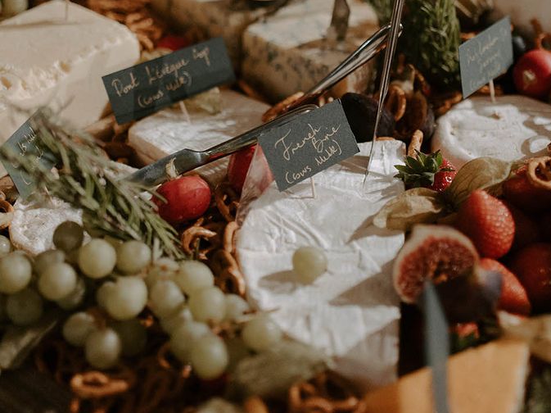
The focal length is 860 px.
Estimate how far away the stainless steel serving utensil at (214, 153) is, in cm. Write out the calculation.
Opposite edges: (131, 183), (314, 105)
Physical size ≈ 14.3 cm
Size in the image = √((314 − 131)² + (183 − 105)²) = 199 px
Depth = focal length × physical size ÷ size in the image = 860 × 14.3 ÷ 199 = 61.8 cm
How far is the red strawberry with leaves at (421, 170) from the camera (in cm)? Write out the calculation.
Opposite edges: (397, 172), (455, 170)
Physical size ≈ 4.1 cm
Size in the image = √((455 − 397)² + (172 − 170)²) = 58 px
Depth = focal length × physical size ÷ size in the image = 860 × 4.1 ÷ 58 = 60.8 cm
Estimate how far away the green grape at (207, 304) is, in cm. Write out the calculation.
Opposite edges: (187, 304), (226, 305)
Physical size ≈ 2.3 cm
Size in the image = √((226 − 187)² + (305 − 304)²) = 39 px
Depth = focal length × physical size ÷ size in the image = 860 × 2.3 ÷ 39 = 50.7 cm
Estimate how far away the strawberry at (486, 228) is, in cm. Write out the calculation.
Opposite edges: (468, 196), (509, 251)
Physical size ≈ 4.3 cm
Size in the image = √((509 − 468)² + (251 − 196)²) = 69 px
Depth = focal length × physical size ÷ size in the image = 860 × 4.3 ÷ 69 = 53.6 cm
